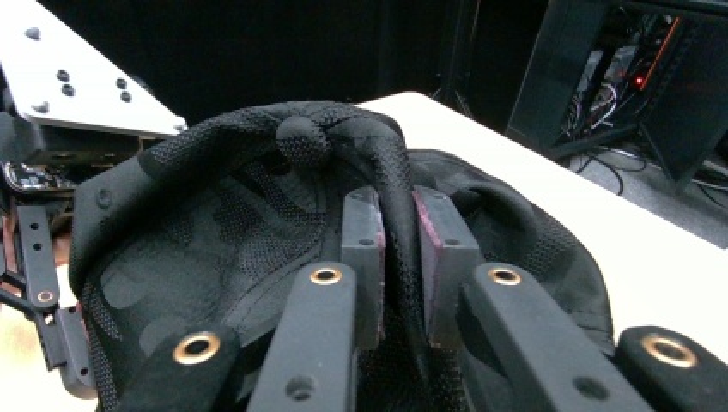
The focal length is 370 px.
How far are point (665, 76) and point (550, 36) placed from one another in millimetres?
649

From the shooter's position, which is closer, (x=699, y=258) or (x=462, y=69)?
(x=699, y=258)

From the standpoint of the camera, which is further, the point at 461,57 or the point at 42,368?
the point at 461,57

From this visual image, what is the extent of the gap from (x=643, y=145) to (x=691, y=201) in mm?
354

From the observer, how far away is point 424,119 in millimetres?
585

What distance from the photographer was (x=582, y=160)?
165.4 cm

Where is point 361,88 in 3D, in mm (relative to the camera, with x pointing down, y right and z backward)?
(-446, 7, -1398)

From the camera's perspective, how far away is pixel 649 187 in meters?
1.500

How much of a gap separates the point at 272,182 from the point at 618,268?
1.169 feet

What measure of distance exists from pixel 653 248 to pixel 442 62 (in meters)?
1.301

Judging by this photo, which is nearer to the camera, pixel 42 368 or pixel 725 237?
pixel 42 368

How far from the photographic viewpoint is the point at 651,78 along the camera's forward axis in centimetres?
158.4

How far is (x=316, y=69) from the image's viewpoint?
4.175 ft

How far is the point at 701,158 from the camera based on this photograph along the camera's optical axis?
50.23 inches

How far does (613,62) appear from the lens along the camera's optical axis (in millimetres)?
1534

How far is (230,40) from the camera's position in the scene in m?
1.092

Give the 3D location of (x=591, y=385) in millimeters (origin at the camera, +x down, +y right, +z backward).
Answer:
(23, 30, -47)
